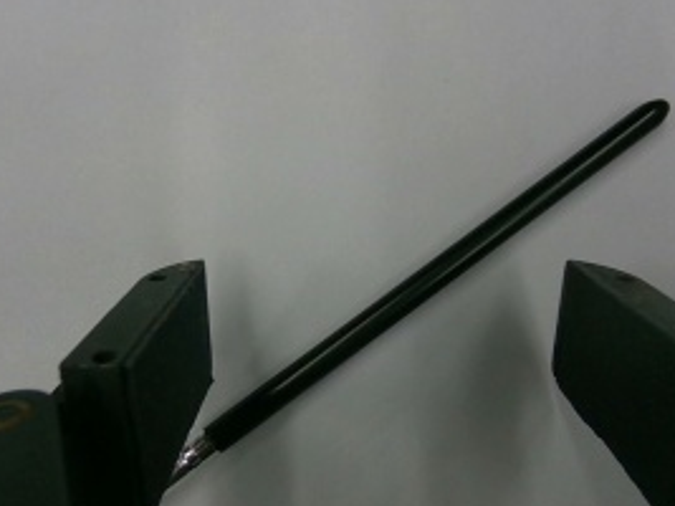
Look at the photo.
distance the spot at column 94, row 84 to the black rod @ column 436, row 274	87 millimeters
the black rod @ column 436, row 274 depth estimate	112 millimeters
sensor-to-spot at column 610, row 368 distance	80 millimeters
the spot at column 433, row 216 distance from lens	116 millimeters
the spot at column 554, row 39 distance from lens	124 millimeters
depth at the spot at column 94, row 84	124 millimeters
